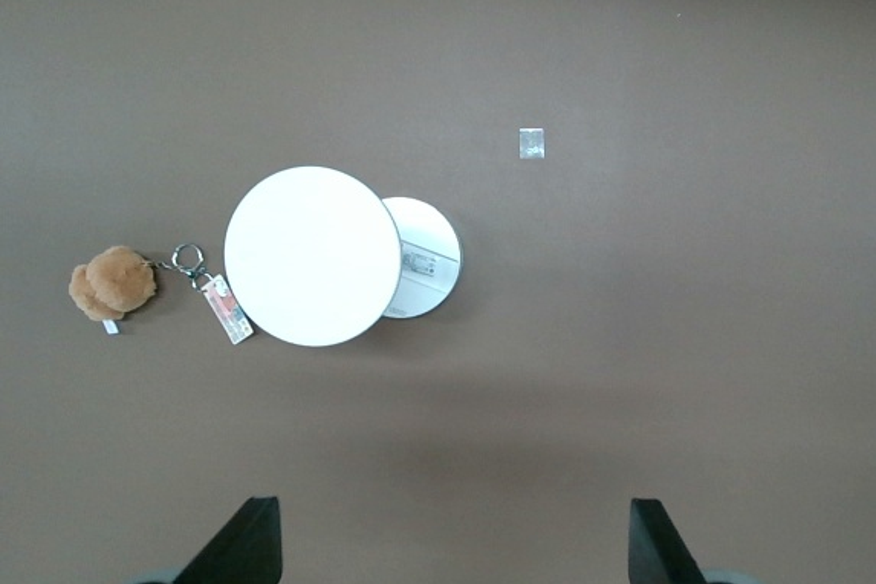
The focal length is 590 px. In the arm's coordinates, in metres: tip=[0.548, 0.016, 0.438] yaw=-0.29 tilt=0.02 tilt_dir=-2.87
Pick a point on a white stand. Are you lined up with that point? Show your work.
White stand: at (314, 256)
Where the gripper would land: (491, 306)
Error right in the image ≈ -0.109 m
Error up in the image ≈ 0.064 m
Image right, in the arm's axes = (cos(yaw), sin(yaw)) = (cos(-0.29), sin(-0.29)) = (0.958, -0.286)
Image up, in the arm's axes = (-sin(yaw), cos(yaw)) = (0.286, 0.958)
Move = error right × image right + error up × image up = -0.109 × (0.958, -0.286) + 0.064 × (0.286, 0.958) = (-0.086, 0.092) m
New position = tip + move = (0.548, 0.016) + (-0.086, 0.092) = (0.462, 0.108) m
Distance to move = √((-0.086)² + 0.092²) = 0.126 m
Lined up (within 0.02 m)? 0.126 ≥ 0.02, so no
